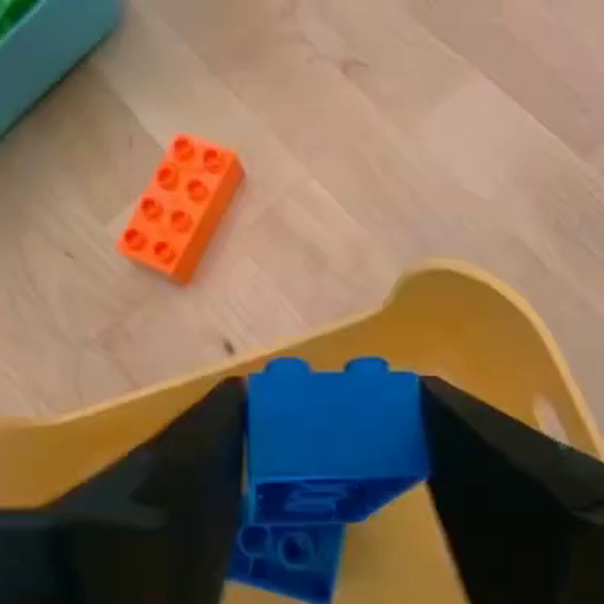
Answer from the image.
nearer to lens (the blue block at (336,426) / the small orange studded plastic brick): blue block
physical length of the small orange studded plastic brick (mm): 61
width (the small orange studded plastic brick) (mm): 35
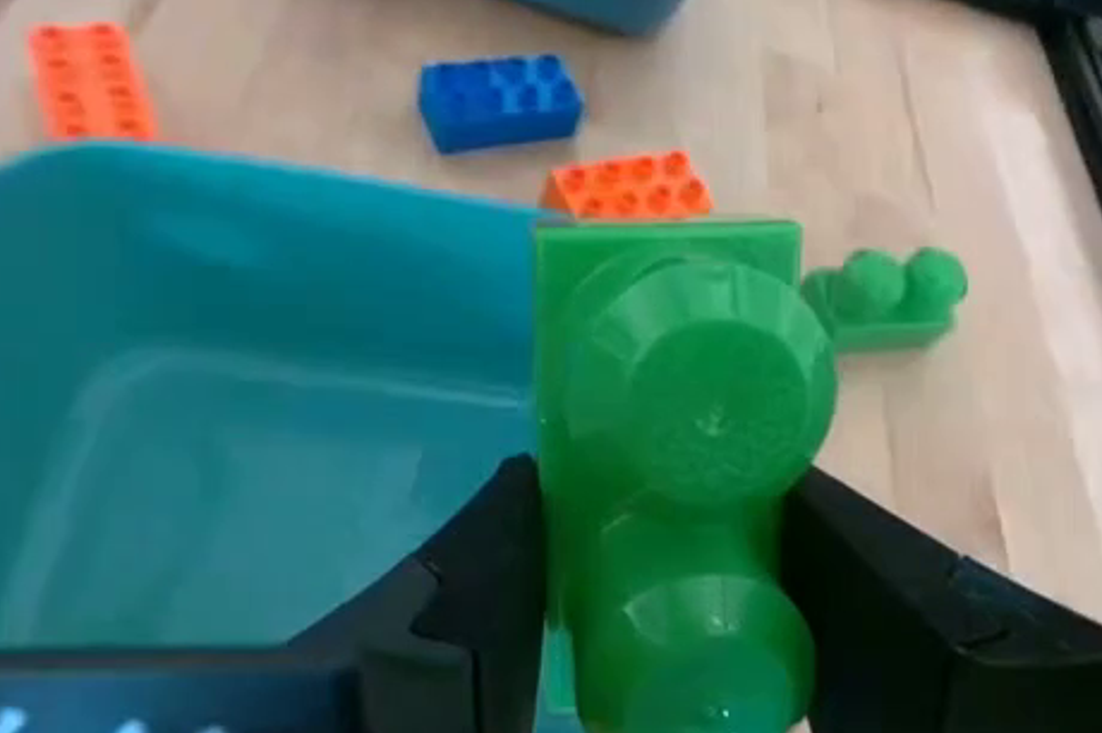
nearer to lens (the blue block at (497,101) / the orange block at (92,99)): orange block
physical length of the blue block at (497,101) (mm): 68
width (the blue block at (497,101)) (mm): 37
